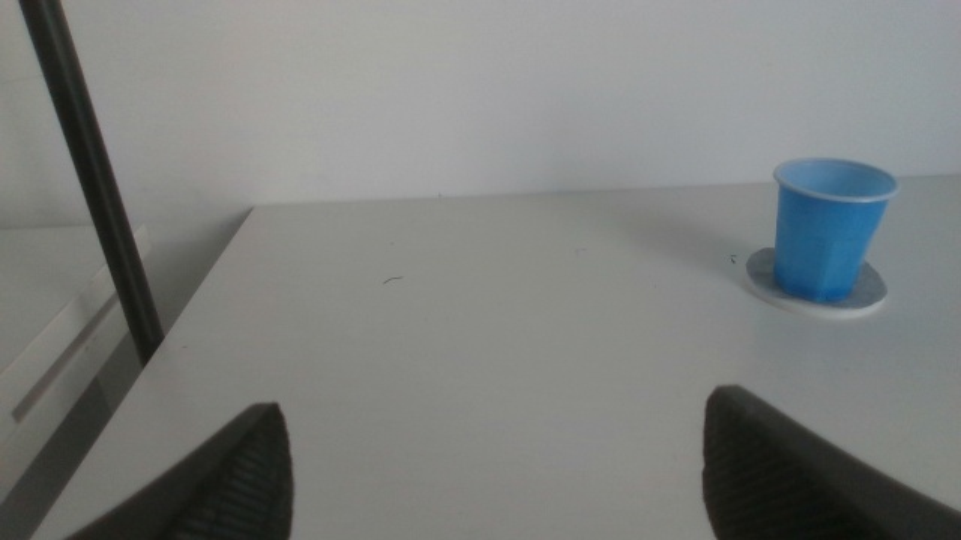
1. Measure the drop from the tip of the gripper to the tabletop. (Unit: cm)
~16.4 cm
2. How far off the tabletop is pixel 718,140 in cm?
~5.1 cm
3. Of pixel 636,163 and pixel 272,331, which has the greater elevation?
pixel 636,163
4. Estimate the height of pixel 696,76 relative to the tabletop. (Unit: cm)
~11.1 cm
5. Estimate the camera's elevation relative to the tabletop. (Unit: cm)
~24.7 cm
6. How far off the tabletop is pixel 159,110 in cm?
~10.0 cm
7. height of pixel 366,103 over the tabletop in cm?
~9.9 cm
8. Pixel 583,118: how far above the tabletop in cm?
~7.8 cm
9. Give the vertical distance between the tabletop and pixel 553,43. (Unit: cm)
~14.5 cm
